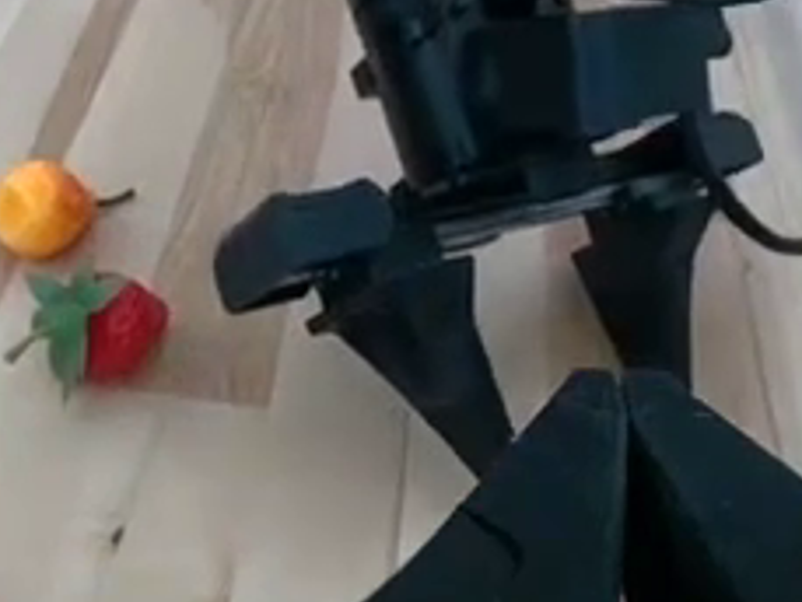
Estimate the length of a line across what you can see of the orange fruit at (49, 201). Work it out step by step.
Actual size ≈ 2.9 cm
Endpoints: (19, 167), (79, 236)
Size in pixels = sqrt((79 - 19)^2 + (236 - 167)^2) = 91 px
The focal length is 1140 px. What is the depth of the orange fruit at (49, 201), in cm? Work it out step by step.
Depth = focal length * actual size / size in pixels = 1140 * 2.9 / 91 = 36.3 cm
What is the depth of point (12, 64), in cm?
44.6
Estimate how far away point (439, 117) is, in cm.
32.7
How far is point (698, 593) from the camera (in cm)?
7.3
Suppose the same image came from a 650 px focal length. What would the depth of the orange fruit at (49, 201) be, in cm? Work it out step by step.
Depth = focal length * actual size / size in pixels = 650 * 2.9 / 91 = 20.7 cm
